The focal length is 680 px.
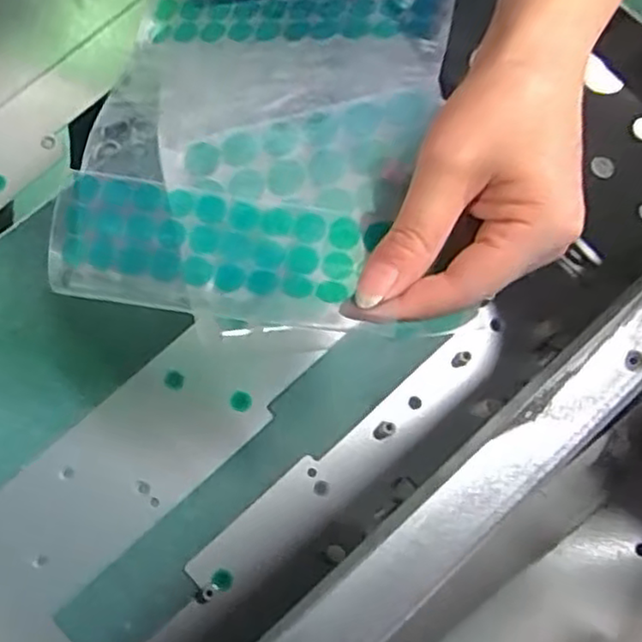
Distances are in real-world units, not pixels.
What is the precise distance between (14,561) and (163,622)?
0.287ft

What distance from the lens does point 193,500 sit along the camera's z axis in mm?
360

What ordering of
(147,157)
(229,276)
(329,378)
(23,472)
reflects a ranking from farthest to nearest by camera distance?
(329,378) > (23,472) > (147,157) > (229,276)

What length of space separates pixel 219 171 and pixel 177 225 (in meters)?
0.030

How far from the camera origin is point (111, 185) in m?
0.270

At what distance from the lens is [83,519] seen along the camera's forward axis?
1.138 feet

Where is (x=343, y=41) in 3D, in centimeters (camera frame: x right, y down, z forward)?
(0.5, -11.8, 31.6)

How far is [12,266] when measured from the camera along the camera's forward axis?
1.251 ft

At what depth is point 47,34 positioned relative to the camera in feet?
1.372

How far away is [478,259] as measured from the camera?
0.823 feet

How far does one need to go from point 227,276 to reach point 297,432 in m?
0.148

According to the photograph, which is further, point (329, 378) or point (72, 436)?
point (329, 378)

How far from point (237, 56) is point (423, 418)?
0.715ft

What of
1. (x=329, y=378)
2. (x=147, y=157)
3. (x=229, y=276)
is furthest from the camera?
(x=329, y=378)

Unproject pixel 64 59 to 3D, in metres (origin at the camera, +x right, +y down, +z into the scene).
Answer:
(-0.162, -0.161, 0.422)

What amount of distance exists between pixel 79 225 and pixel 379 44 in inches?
5.82

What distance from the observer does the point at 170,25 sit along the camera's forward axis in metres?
0.330

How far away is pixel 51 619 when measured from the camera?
32.9 centimetres

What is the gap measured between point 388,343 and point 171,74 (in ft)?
0.610

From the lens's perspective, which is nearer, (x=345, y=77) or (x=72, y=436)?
(x=345, y=77)

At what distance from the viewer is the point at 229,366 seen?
0.384 meters

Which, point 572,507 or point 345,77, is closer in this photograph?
point 345,77

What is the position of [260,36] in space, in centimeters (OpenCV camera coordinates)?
(-3.2, -12.7, 32.7)
